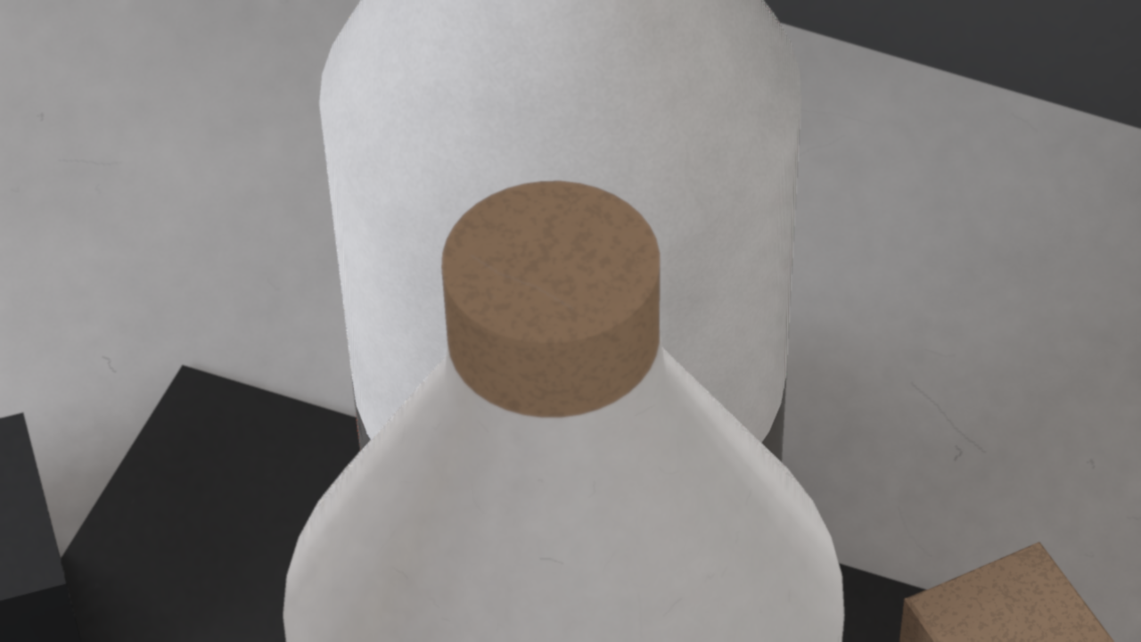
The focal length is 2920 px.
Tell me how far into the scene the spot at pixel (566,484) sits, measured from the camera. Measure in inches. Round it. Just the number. 16
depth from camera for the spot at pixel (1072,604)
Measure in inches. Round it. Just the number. 25
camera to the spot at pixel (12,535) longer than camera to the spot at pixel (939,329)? Nope
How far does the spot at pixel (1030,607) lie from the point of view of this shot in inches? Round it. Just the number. 25
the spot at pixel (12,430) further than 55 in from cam Nope
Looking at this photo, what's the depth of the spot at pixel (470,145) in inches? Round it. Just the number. 20
